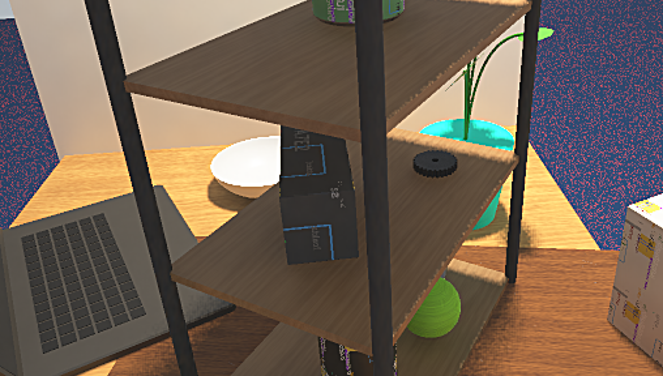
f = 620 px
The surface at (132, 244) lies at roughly 88.9 cm from the camera.
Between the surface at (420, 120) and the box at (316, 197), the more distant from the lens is the surface at (420, 120).
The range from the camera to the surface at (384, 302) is 41.3 cm.
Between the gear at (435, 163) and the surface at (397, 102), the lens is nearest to the surface at (397, 102).
